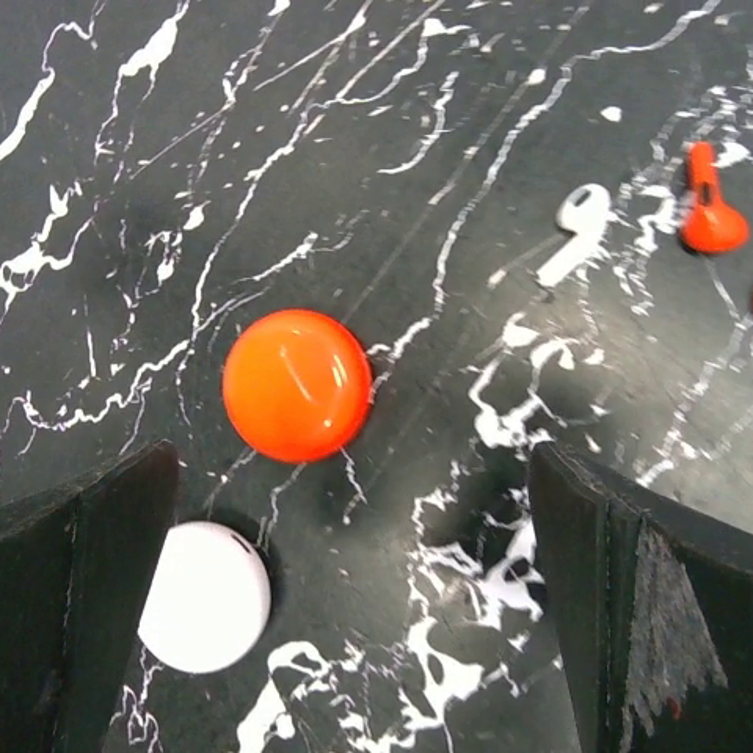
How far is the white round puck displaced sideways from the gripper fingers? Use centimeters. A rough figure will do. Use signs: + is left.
5

